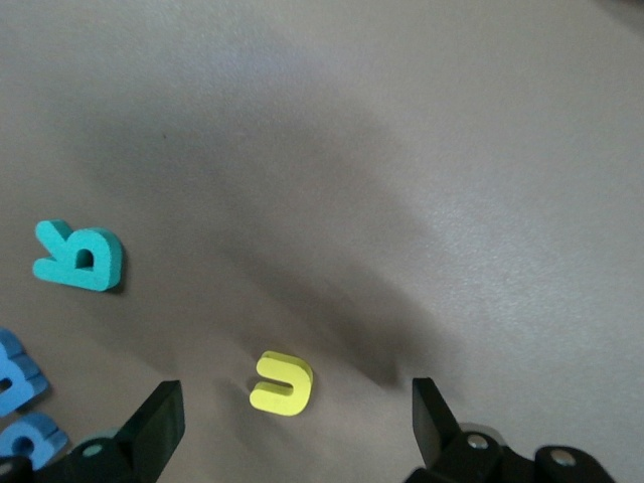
1. how far to the small yellow letter at (281, 382) from the fingertips
Give it in millimetres. Answer in a sentence.
The distance from the fingertips to the small yellow letter at (281, 382) is 9 millimetres.
